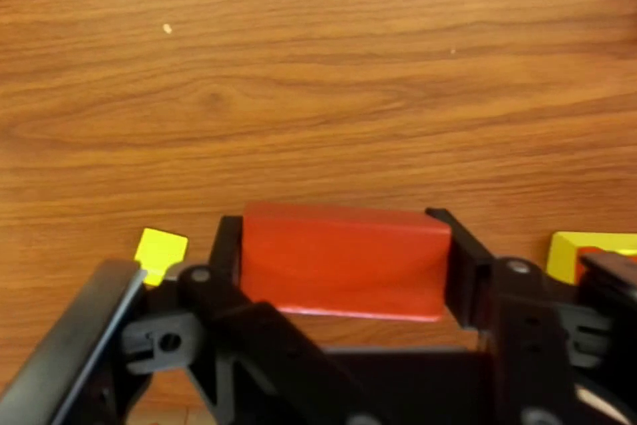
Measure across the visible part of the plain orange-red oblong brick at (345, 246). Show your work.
Physical size ≈ 3.3 cm
Opposite edges: (341, 316), (348, 207)
Size in pixels = √((348 − 341)² + (316 − 207)²) = 109 px
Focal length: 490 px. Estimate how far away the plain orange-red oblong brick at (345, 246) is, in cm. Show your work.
Distance = focal length × physical size / size in pixels = 490 × 3.3 / 109 = 14.8 cm
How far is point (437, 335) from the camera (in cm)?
34.5
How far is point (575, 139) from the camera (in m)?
0.30
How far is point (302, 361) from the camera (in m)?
0.08
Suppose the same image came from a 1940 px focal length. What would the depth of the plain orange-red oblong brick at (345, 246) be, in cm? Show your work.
Distance = focal length × physical size / size in pixels = 1940 × 3.3 / 109 = 58.7 cm
